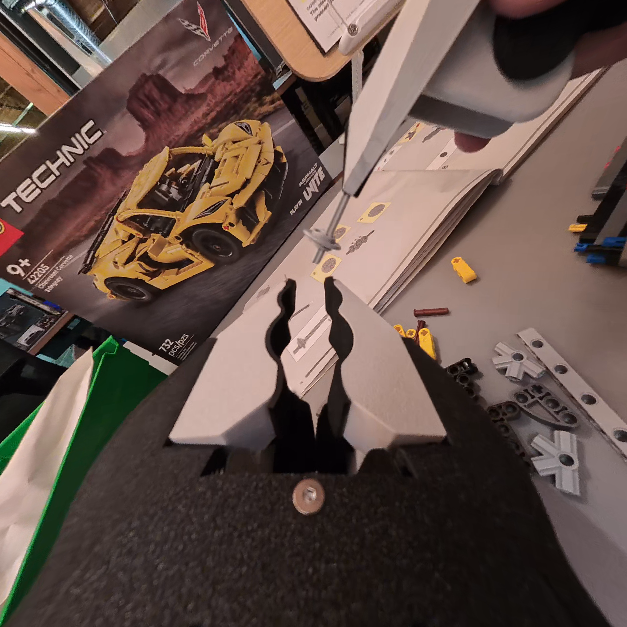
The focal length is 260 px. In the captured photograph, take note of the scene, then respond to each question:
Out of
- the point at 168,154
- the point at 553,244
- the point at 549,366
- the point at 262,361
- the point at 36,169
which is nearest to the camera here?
the point at 262,361

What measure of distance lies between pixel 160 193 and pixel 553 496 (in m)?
0.413

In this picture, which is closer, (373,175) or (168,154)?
(168,154)

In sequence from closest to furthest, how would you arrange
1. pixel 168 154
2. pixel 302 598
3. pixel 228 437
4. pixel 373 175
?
pixel 302 598, pixel 228 437, pixel 168 154, pixel 373 175

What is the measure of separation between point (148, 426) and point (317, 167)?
444mm

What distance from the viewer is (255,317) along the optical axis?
0.105 metres

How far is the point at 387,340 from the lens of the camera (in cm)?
9.5

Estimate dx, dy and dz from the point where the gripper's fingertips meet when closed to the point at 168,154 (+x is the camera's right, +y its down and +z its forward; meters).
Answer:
(-0.171, -0.172, 0.156)

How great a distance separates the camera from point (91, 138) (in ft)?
0.885

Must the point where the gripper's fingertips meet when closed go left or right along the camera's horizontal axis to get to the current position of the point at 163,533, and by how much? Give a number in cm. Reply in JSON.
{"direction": "left", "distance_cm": 2.6}

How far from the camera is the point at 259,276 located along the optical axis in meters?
0.407

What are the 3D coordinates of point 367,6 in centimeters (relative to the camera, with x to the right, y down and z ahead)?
(6.7, -38.4, 32.9)

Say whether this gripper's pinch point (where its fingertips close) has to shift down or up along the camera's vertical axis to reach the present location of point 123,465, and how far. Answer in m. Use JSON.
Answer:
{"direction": "down", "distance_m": 0.048}

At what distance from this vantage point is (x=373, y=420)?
6.7cm

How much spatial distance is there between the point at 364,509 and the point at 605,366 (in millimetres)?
154

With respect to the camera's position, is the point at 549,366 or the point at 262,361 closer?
the point at 262,361

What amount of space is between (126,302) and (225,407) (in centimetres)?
32.3

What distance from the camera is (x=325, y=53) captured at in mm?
341

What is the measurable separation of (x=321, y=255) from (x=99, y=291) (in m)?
0.309

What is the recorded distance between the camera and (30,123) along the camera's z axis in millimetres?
3603

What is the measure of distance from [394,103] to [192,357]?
0.106 m

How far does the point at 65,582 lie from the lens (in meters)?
0.043

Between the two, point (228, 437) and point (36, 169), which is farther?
point (36, 169)

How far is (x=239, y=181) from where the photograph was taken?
35.9 cm

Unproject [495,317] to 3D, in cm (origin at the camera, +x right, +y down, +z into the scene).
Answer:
(11.7, 0.2, 16.9)

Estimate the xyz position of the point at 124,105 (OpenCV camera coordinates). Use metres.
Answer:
(-0.200, -0.219, 0.278)

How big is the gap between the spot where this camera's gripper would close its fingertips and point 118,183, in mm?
285
